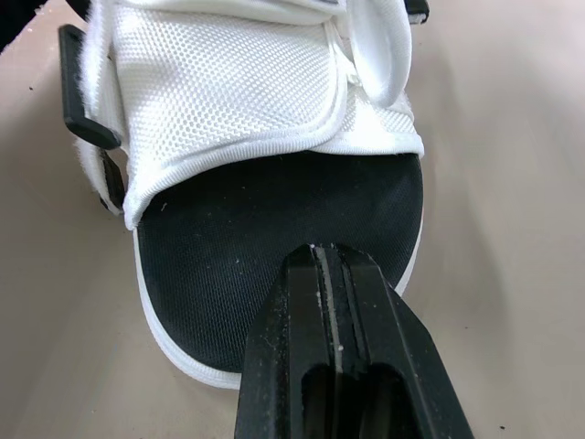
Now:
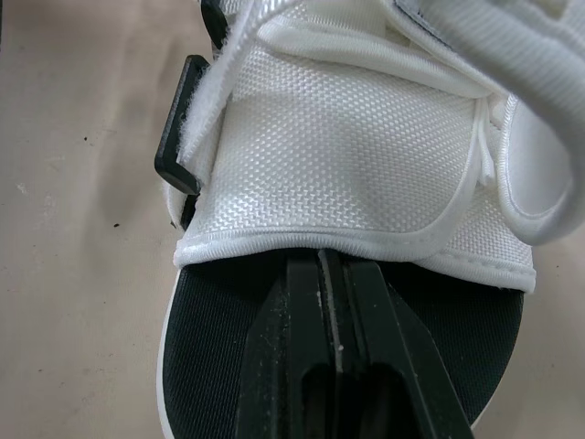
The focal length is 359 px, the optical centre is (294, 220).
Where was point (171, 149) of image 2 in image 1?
moved
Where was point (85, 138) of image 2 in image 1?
hidden
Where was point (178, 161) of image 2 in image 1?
moved
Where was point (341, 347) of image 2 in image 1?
on the gripper
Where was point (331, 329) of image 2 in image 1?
on the gripper
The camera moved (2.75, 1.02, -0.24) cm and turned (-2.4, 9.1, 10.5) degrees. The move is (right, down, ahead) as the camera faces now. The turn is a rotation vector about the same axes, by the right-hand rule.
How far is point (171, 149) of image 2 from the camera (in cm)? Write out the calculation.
Match in image 1: it moved, so can't triangulate
Depth by eye: about 8.0 cm
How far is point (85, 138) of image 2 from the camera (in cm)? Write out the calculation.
Match in image 1: hidden, so can't triangulate
Depth by eye: about 13.7 cm
